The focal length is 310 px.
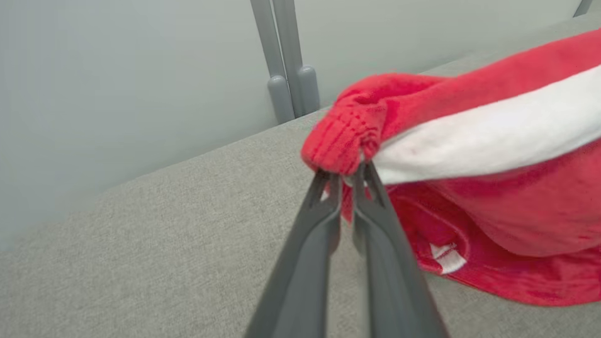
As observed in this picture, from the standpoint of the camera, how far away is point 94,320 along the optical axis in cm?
26.0

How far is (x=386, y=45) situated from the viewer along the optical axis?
66.9 centimetres

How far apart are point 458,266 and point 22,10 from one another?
23.44 inches

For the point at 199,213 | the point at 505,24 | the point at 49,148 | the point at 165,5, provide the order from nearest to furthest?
the point at 199,213 < the point at 165,5 < the point at 49,148 < the point at 505,24

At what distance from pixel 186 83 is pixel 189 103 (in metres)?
0.045

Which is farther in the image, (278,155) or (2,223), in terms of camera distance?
(2,223)

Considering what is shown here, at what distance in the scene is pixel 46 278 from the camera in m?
0.292

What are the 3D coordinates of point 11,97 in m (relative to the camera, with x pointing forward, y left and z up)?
(0.492, 0.442, 0.110)

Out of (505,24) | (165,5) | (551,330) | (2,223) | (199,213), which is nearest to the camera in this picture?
(551,330)

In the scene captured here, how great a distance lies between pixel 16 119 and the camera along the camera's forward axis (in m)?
0.519

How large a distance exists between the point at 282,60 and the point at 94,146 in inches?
15.38

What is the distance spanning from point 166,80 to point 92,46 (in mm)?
117

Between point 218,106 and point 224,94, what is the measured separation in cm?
3.2

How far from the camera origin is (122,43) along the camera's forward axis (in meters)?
0.490

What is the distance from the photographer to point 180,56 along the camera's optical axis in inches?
21.15

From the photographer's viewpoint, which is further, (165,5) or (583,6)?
(583,6)

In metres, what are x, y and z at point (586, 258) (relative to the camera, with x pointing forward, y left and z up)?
(0.214, -0.222, -0.071)

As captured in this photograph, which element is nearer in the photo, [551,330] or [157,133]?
[551,330]

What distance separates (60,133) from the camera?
0.565 metres

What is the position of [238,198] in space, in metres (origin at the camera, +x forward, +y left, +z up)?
(0.309, 0.060, -0.028)

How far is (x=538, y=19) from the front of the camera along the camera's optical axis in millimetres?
775

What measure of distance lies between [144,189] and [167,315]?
14.0 cm

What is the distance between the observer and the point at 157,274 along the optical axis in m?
0.274
